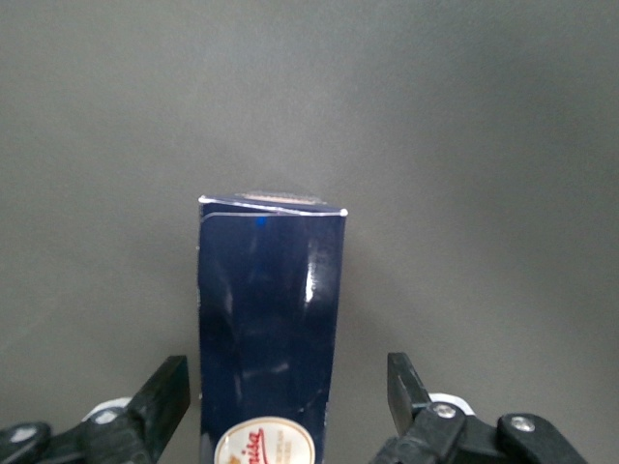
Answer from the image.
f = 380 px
Input: What is the fingertip distance to the narrow blue box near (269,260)?
Output: Roughly 6.7 centimeters
